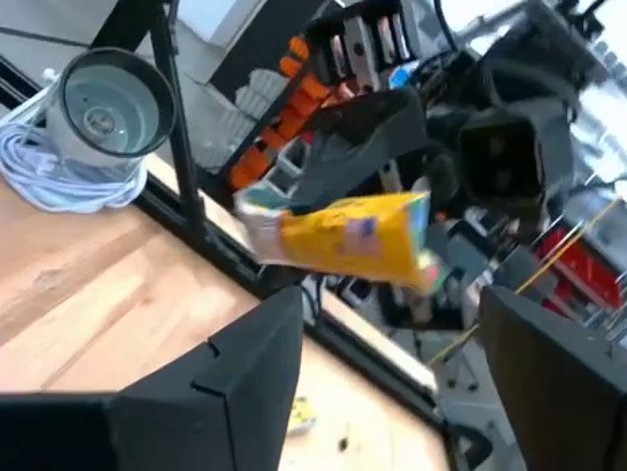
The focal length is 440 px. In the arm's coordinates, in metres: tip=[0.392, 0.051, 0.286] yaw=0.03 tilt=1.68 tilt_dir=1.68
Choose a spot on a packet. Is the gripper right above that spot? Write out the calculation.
Packet: pixel (352, 236)
Going straight down, the gripper lands: below the picture
Gap right in the picture ≈ -0.009 m
Gap up in the picture ≈ 0.052 m
Picture right, in the arm's axes = (cos(yaw), sin(yaw)) = (cos(0.03), sin(0.03)) = (1.000, 0.030)
Picture up, in the arm's axes = (-sin(yaw), cos(yaw)) = (-0.030, 1.000)
Move = gap right · picture right + gap up · picture up = -0.009 · (1.000, 0.030) + 0.052 · (-0.030, 1.000) = (-0.011, 0.052) m
Goal = tip + move = (0.392, 0.051) + (-0.011, 0.052) = (0.381, 0.103) m
Distance to move = √((-0.011)² + 0.052²) = 0.053 m
Lined up (within 0.02 m)? 0.053 ≥ 0.02, so no
